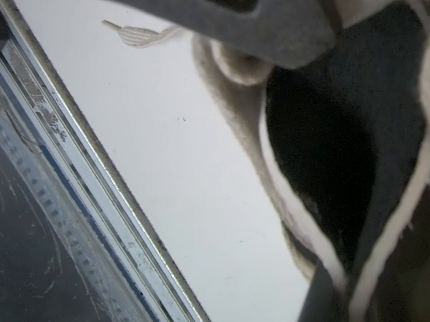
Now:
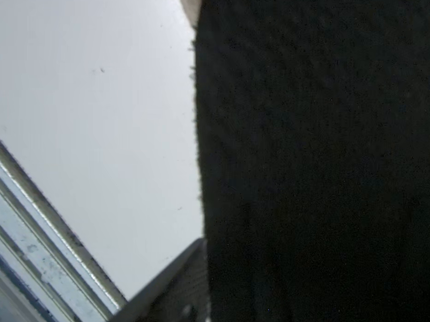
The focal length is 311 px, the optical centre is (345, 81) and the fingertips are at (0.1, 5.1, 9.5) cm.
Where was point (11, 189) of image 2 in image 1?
[117, 198]
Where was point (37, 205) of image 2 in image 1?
[135, 213]
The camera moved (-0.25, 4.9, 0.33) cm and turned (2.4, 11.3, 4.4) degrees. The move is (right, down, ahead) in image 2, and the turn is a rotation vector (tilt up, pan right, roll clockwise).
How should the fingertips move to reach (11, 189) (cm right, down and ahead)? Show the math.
Same point in image 1: (117, 198)
Lens distortion: small
Corrected for the turn = (117, 198) rotated by (-2.4, -11.3, -4.4) degrees = (12, 261)
Parallax in y = 261 − 189 = 72 px
Pixels from centre = 261 − 81 = 180 px
Depth = (focal length × move down − pixels from centre × move ahead) / parallax = (311 × 4.9 − 180 × 0.33) / 72 = (1523.9 − 59.4) / 72 = 1464.5 / 72 = 20.3 cm
Right of the camera ≈ -21.8 cm
Down from the camera ≈ 6.6 cm
From the fingertips = (right, down, depth) − fingertips = (-21.8, 6.6, 20.3) − (0.1, 5.1, 9.5) = (-21.9, 1.5, 10.8) cm
Between the fingers? no
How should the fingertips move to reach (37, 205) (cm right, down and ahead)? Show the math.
Same point in image 1: (135, 213)
Lens distortion: small
Corrected for the turn = (135, 213) rotated by (-2.4, -11.3, -4.4) degrees = (38, 276)
Parallax in y = 276 − 205 = 71 px
Pixels from centre = 276 − 81 = 195 px
Depth = (focal length × move down − pixels from centre × move ahead) / parallax = (311 × 4.9 − 195 × 0.33) / 71 = (1523.9 − 64.35) / 71 = 1459.55 / 71 = 20.6 cm
Right of the camera ≈ -20.5 cm
Down from the camera ≈ 7.7 cm
From the fingertips = (right, down, depth) − fingertips = (-20.5, 7.7, 20.6) − (0.1, 5.1, 9.5) = (-20.6, 2.6, 11.1) cm
Between the fingers? no
